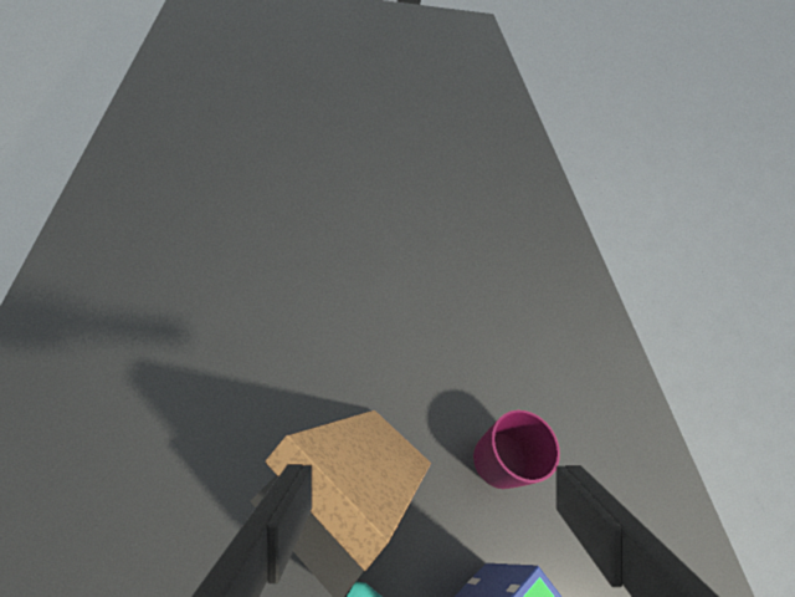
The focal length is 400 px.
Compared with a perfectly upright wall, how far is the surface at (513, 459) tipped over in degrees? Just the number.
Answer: 90
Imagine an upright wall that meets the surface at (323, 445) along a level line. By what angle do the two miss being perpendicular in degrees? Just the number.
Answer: 62
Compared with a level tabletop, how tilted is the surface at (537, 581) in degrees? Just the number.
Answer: 1
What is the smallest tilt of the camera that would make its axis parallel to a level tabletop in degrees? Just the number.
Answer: 56
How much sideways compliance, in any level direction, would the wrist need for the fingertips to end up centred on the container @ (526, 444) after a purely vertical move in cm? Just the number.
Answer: 11.4
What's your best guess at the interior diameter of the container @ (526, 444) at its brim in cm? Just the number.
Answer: 4.6
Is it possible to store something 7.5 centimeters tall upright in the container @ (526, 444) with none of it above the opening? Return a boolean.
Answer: false
